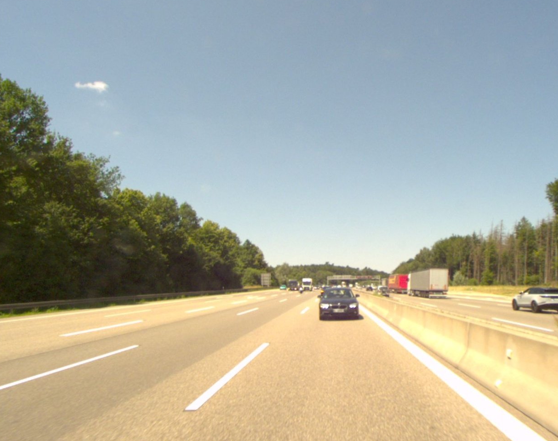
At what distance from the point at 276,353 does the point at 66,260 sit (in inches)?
1385

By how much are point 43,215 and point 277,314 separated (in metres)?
31.0

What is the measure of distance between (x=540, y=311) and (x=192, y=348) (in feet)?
85.9

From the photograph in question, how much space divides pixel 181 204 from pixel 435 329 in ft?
216

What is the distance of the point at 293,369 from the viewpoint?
7869 millimetres

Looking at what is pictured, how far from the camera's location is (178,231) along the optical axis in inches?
2589

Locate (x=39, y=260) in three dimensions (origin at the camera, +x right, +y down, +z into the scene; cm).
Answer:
(-1957, 376, 3733)

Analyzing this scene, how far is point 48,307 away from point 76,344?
25.1 metres

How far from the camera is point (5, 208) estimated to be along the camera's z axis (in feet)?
108

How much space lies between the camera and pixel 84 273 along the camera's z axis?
43.5 meters

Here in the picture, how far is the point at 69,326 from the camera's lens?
19783mm

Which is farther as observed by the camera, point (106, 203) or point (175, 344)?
point (106, 203)

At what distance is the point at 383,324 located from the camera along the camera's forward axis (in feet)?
51.0

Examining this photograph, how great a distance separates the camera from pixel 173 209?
68.4 metres

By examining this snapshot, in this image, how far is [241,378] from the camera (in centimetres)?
737

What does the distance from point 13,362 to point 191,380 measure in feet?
18.5

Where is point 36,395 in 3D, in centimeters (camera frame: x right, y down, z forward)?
(-387, 287, 687)

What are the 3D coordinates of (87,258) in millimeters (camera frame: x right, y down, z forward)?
(-18278, 4100, 43061)

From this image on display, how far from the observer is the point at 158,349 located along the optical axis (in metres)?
11.4

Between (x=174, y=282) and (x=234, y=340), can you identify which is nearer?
(x=234, y=340)

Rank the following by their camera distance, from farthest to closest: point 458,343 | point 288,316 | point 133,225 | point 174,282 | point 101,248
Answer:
1. point 174,282
2. point 133,225
3. point 101,248
4. point 288,316
5. point 458,343

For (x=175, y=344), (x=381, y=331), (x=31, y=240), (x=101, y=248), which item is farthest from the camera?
(x=101, y=248)

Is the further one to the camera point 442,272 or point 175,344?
point 442,272
